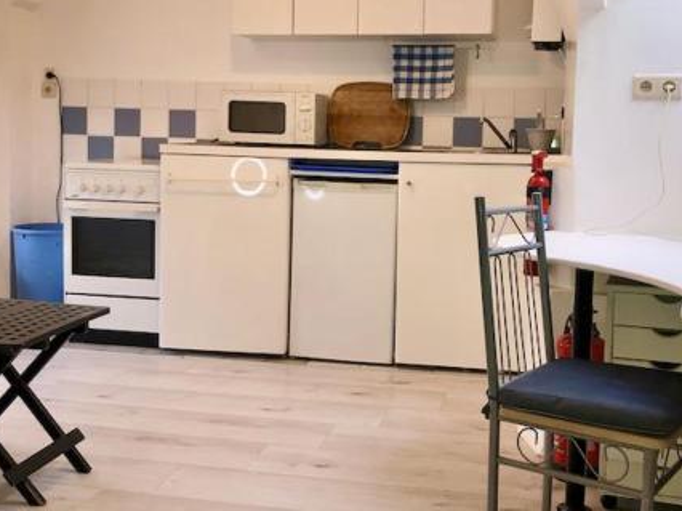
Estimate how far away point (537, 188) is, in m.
2.965
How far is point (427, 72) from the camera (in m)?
4.004
